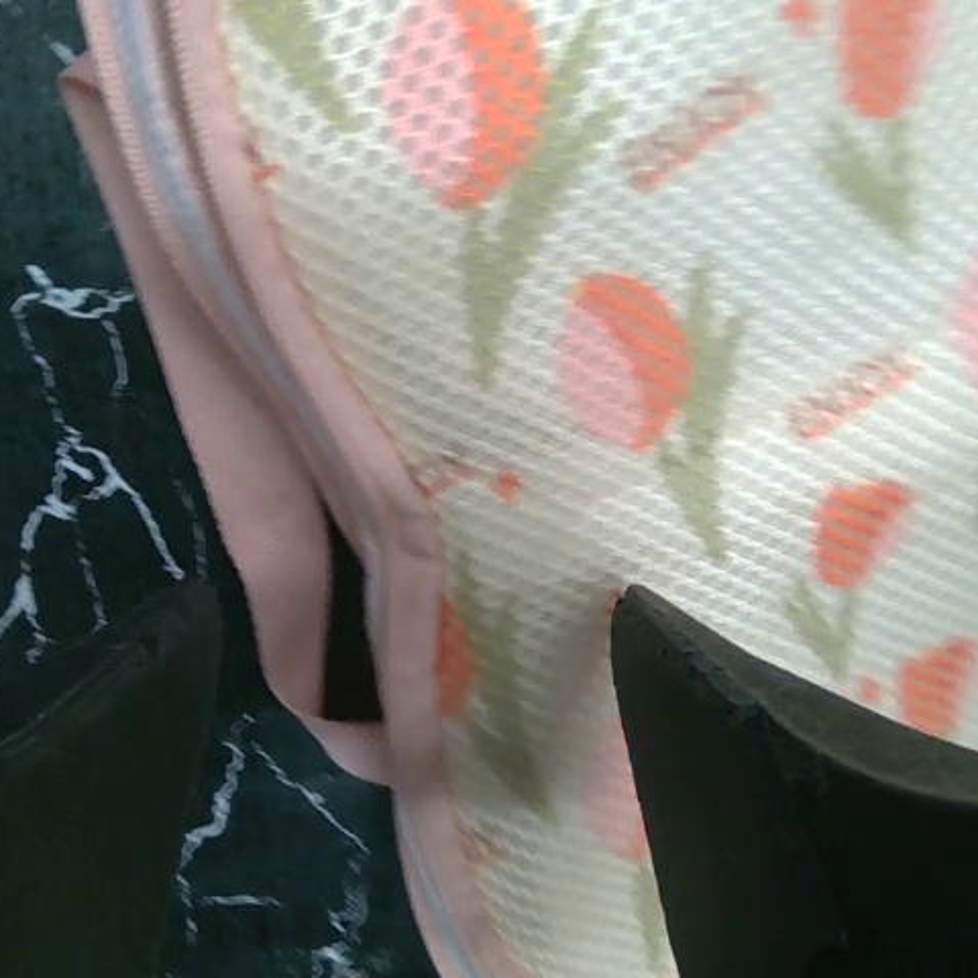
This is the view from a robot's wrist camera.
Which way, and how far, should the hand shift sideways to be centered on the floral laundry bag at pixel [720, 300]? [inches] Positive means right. 1.8
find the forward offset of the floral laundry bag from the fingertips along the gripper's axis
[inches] 1.0
